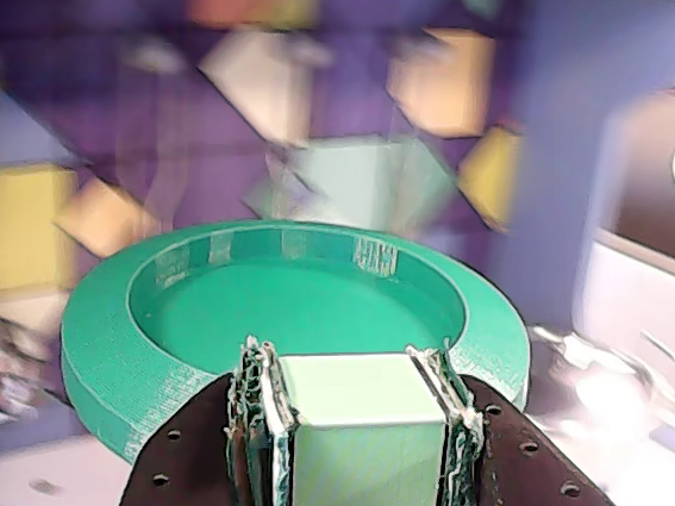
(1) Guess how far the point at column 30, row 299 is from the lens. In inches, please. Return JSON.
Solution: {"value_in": 13.1}
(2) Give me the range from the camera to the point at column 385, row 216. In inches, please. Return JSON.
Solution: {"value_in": 16.5}
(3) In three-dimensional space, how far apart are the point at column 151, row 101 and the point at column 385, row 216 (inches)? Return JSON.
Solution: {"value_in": 5.6}
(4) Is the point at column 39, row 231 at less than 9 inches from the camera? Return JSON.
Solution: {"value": false}
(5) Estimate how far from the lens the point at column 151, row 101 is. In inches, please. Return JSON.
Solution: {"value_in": 13.2}
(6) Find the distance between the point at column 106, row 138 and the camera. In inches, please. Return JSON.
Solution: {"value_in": 13.0}
